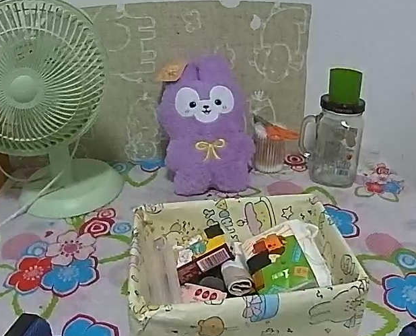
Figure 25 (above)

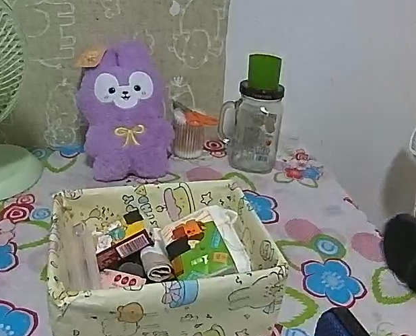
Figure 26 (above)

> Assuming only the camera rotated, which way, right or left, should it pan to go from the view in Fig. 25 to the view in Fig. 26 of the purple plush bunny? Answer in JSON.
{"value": "right"}
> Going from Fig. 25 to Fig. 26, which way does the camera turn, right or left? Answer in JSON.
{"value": "right"}
